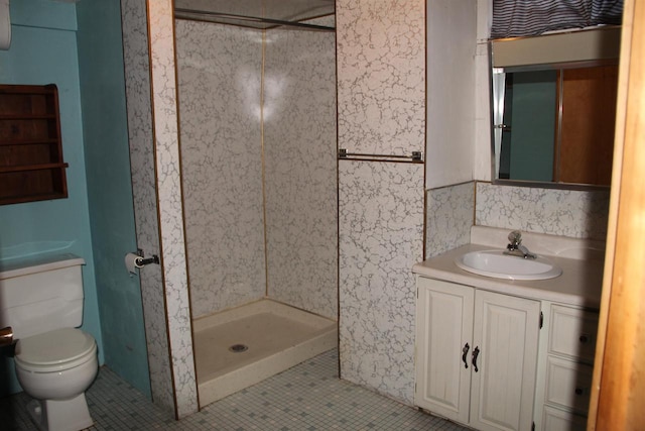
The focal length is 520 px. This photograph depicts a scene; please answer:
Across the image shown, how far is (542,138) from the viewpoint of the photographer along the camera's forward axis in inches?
103

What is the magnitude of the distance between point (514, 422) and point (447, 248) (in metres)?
0.89

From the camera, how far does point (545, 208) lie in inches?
105

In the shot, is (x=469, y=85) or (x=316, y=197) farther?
(x=316, y=197)

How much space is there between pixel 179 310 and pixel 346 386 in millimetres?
1044

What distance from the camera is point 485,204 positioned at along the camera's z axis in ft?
9.50

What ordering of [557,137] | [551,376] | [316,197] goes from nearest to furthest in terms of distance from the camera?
[551,376], [557,137], [316,197]

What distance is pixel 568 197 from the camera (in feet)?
8.50

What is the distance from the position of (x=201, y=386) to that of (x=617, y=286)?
243cm

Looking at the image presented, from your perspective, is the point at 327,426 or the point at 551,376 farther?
the point at 327,426

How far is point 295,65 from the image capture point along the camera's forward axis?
3646 mm

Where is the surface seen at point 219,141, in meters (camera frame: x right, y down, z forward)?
(-0.73, -0.52, 3.72)

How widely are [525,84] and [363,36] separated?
854 mm

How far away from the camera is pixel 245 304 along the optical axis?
401 cm

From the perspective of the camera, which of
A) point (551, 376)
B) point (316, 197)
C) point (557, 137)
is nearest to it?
point (551, 376)

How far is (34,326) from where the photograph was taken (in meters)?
2.79

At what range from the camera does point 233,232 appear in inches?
153

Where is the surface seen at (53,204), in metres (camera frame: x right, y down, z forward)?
(-1.55, -0.06, 3.01)

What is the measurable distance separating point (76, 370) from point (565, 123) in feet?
8.66

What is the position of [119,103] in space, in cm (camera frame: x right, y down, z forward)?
(-105, -58, 271)

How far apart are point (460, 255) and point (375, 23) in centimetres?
125

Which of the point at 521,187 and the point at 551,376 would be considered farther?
the point at 521,187

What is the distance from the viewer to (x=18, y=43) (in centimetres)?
281
